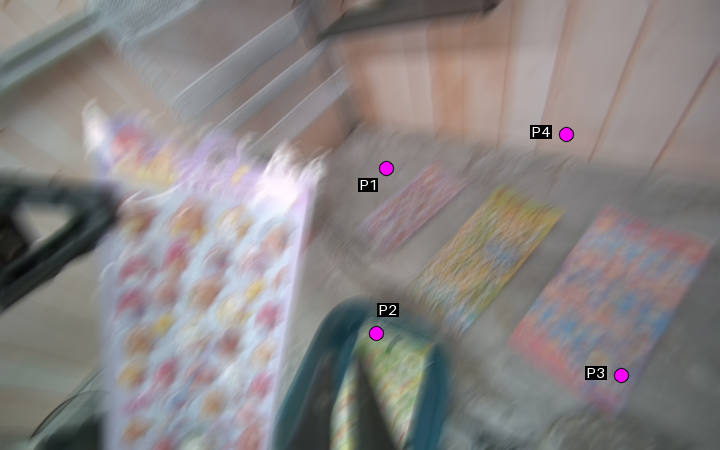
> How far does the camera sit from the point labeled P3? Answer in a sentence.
The image puts the point labeled P3 at a depth of 9.9 in.
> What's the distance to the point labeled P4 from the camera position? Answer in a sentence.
Looking through the camera, the point labeled P4 is about 17.4 in away.
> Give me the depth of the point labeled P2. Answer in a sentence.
The point labeled P2 has a depth from the camera of 14.3 in.
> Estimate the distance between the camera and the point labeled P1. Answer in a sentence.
The point labeled P1 is at a depth of 23.2 in.
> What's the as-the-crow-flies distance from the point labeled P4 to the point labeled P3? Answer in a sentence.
The distance of the point labeled P4 from the point labeled P3 is about 14.3 in.
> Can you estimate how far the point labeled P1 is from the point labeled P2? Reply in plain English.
Straight-line distance, the point labeled P2 to the point labeled P1: 13.9 in.
